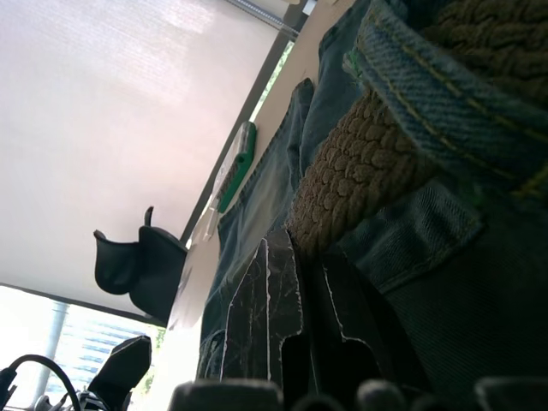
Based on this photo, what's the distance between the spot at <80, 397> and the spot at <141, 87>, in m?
about 0.789 meters
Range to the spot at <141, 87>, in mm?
about 869 millimeters
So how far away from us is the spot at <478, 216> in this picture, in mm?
about 124 millimeters
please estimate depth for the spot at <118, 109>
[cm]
about 91.4 centimeters
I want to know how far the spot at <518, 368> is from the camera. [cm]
about 9.6 centimeters
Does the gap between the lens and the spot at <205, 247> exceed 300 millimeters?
yes
